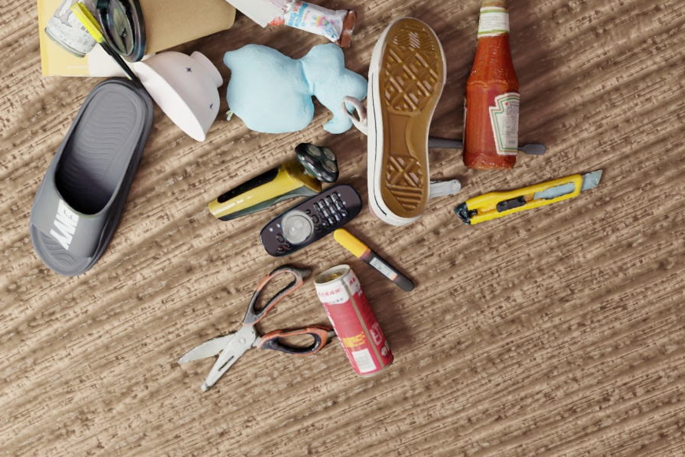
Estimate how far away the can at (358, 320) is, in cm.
87.8
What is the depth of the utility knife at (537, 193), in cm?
84.2
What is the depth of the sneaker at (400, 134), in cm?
79.5
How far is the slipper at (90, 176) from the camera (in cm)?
85.8
